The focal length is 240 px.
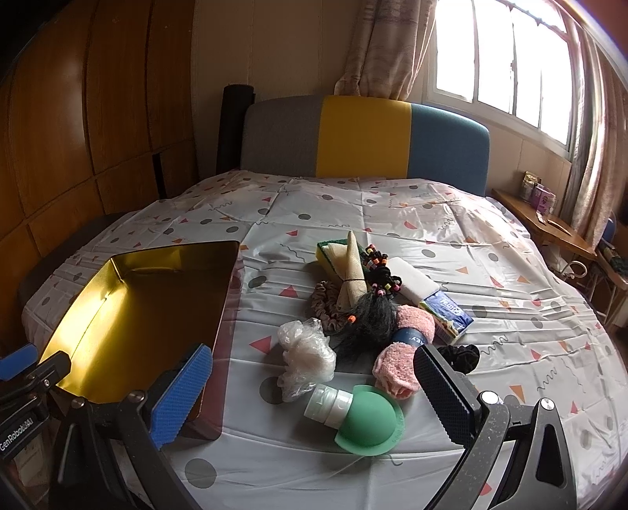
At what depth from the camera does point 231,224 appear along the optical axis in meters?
0.52

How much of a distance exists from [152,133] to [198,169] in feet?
1.55

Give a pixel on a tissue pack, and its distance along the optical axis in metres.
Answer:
(448, 314), 0.284 metres

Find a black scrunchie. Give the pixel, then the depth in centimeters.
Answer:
(462, 356), 20.9 centimeters

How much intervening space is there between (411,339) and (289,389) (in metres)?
0.14

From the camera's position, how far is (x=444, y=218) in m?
0.55

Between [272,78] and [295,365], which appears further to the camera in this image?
[272,78]

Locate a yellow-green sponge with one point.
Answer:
(322, 255)

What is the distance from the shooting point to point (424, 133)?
30.67 inches

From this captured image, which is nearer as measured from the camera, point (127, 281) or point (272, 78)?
point (127, 281)

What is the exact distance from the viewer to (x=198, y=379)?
92 mm

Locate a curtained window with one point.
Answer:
[506, 59]

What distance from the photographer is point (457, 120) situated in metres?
0.72

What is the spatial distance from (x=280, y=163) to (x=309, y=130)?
0.20 m

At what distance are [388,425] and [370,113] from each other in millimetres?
1026

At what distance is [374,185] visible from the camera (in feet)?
2.67

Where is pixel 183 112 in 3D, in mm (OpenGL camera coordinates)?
(-788, 992, -1076)

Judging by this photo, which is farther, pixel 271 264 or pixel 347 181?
pixel 347 181

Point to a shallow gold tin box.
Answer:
(98, 275)

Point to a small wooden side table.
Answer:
[550, 228]

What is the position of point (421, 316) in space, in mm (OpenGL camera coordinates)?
(132, -51, -267)

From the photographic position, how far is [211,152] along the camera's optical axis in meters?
1.31

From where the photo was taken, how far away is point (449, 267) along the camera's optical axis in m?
0.41
